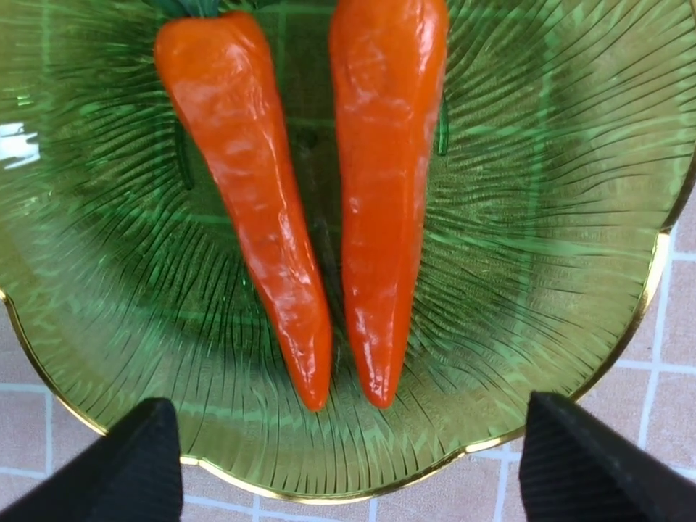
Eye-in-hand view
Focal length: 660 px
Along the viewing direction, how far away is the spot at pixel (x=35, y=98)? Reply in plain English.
It's 0.247 metres away.
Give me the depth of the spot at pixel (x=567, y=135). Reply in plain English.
About 0.235 metres from the camera.
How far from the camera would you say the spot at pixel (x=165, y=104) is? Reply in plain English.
That's 0.258 metres.
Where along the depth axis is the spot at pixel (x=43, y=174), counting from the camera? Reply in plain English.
Around 0.254 metres.
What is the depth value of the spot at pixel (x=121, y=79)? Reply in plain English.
Its depth is about 0.257 metres.
